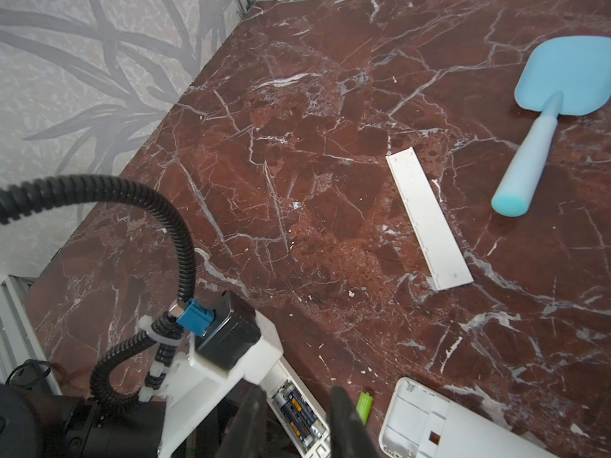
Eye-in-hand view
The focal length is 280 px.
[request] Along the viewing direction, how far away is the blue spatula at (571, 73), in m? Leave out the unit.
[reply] 0.283
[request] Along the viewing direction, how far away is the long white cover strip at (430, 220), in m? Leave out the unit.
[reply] 0.278
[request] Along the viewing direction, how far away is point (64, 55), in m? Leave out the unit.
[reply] 0.464
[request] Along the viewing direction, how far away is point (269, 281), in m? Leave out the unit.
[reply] 0.311
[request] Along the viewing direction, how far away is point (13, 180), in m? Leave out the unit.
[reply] 0.464
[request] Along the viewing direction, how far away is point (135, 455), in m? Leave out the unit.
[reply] 0.155
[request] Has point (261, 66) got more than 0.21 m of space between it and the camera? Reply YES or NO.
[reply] YES
